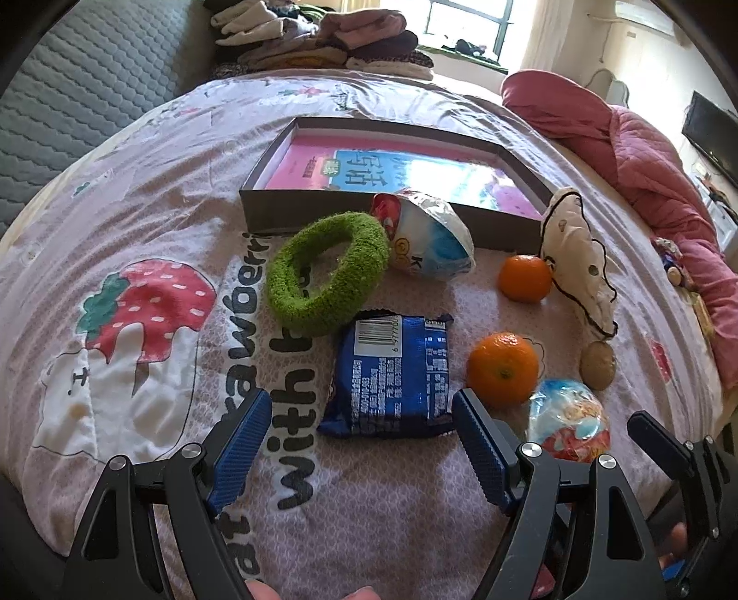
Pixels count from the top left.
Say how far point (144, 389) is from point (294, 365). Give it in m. 0.088
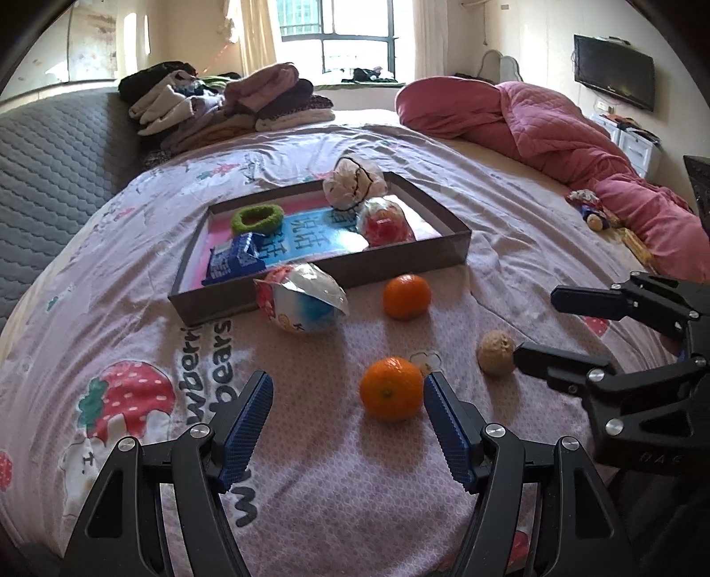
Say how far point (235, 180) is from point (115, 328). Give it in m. 0.406
